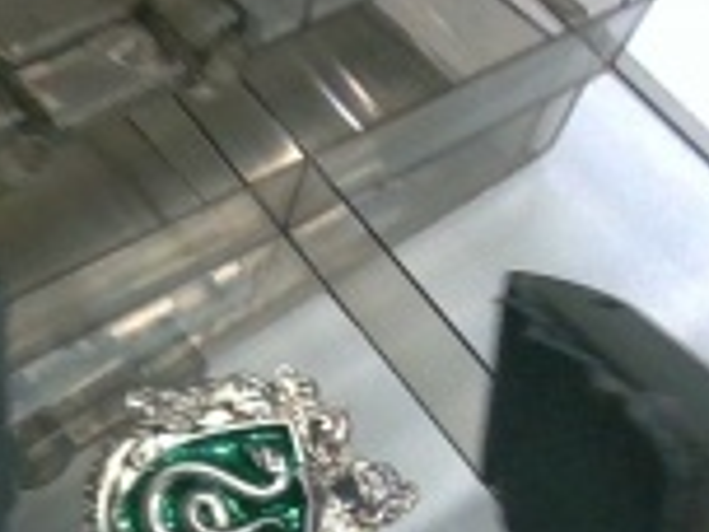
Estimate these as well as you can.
- the green snake shield seen at column 230, row 511 observed depth: 12.2 cm
- the surface at column 496, row 151 compared to the surface at column 580, row 63, nearer: The surface at column 580, row 63
- the surface at column 244, row 343 or the surface at column 482, row 179 farther away: The surface at column 482, row 179
- the surface at column 305, row 72 distance from viewpoint: 21.4 cm
